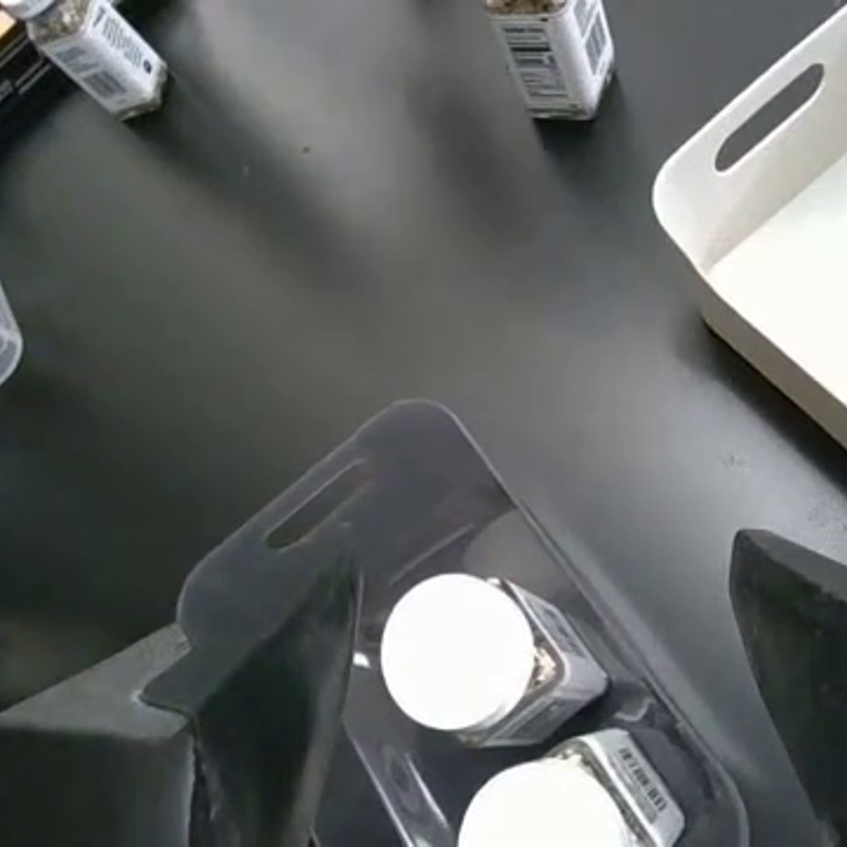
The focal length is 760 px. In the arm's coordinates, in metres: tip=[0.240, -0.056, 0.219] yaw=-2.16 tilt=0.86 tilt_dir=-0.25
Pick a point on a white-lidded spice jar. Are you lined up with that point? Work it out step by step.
White-lidded spice jar: pixel (492, 669)
Going straight down, the gripper lands at: (710, 691)
Error right in the image ~ -0.049 m
Error up in the image ~ -0.002 m
Image right, in the arm's axes = (cos(yaw), sin(yaw)) = (cos(-2.16), sin(-2.16)) = (-0.556, -0.831)
Image up, in the arm's axes = (-sin(yaw), cos(yaw)) = (0.831, -0.556)
Move = error right * image right + error up * image up = -0.049 * (-0.556, -0.831) + (-0.002) * (0.831, -0.556) = (0.026, 0.042) m
Target = tip + move = (0.240, -0.056) + (0.026, 0.042) = (0.266, -0.014) m
Length of the move = sqrt(0.026**2 + 0.042**2) = 0.049 m
Lined up (within 0.02 m)? 0.049 >= 0.02, so no
